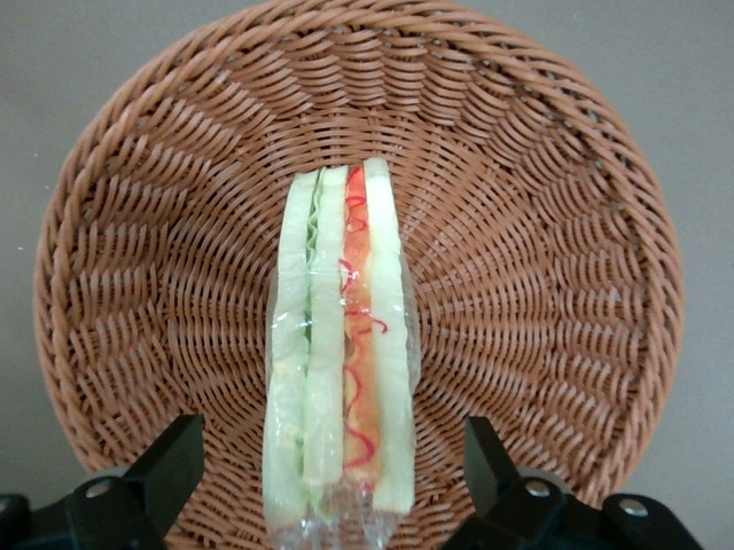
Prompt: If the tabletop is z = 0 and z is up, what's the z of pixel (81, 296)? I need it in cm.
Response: Around 4.5 centimetres

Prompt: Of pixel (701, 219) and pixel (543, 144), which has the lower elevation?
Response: Pixel (701, 219)

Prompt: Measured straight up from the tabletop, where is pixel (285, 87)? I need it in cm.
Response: Around 3.1 centimetres

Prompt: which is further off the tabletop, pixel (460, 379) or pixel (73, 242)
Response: Pixel (73, 242)

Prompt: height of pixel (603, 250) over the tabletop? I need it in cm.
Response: Around 4.2 centimetres

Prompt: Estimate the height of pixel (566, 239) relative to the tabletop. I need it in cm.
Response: Around 2.4 centimetres

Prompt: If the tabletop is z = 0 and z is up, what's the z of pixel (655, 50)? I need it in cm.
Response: Around 0.0 centimetres

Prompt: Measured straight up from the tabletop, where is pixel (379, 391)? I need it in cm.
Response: Around 11.1 centimetres

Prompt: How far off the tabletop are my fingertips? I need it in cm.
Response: Around 9.8 centimetres

